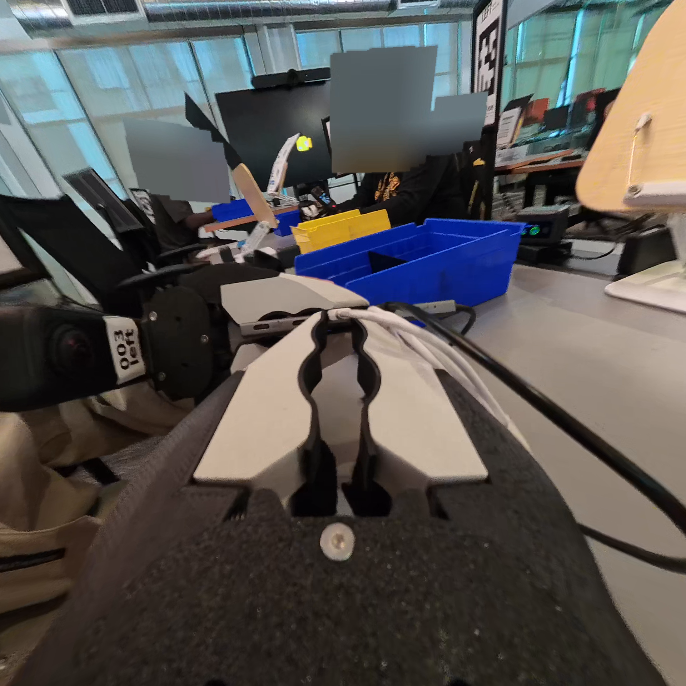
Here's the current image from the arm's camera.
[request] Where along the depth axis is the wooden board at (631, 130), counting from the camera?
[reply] 32.9cm
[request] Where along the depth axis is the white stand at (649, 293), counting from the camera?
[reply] 36.6cm
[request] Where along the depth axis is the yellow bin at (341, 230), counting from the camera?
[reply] 92.1cm
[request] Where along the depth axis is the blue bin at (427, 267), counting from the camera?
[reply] 35.4cm
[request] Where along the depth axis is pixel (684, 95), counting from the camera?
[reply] 29.5cm
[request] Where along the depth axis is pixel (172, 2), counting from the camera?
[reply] 307.3cm
